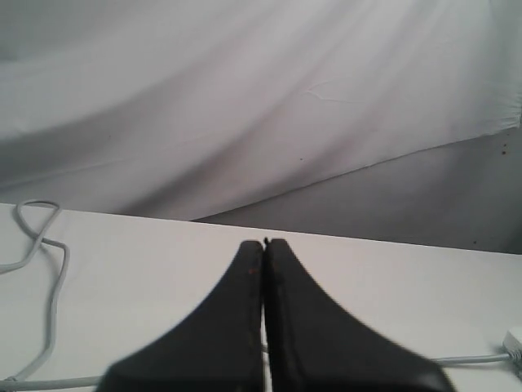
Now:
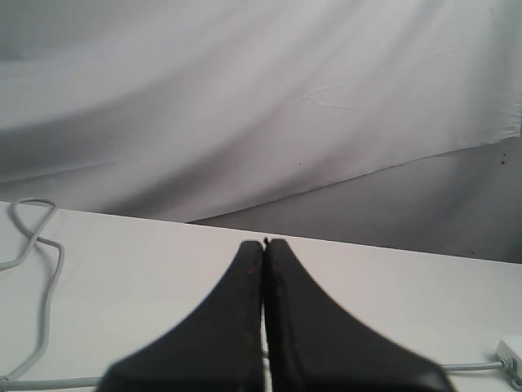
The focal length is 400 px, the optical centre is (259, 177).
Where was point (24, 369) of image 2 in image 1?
[32, 370]
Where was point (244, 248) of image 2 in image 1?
on the gripper
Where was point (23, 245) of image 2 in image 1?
[28, 246]
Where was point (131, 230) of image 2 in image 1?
[135, 230]
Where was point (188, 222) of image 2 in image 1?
[191, 220]
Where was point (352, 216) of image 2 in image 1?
[354, 209]
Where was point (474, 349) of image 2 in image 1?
[476, 340]
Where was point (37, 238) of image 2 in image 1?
[42, 239]
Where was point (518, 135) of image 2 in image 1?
[518, 125]
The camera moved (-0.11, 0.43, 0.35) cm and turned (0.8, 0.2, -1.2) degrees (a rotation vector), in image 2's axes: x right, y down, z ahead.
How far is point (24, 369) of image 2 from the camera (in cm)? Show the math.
Same point in image 1: (32, 370)
Lens distortion: small
Corrected for the turn = (32, 370) rotated by (-0.8, -0.2, 1.2) degrees = (25, 372)
Disparity in y = 372 - 369 = 3 px, too small to triangulate
Depth by eye: about 35.6 cm
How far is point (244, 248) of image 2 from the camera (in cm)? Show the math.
Same point in image 1: it moves with the camera, so can't triangulate
Depth by eye: about 10.6 cm
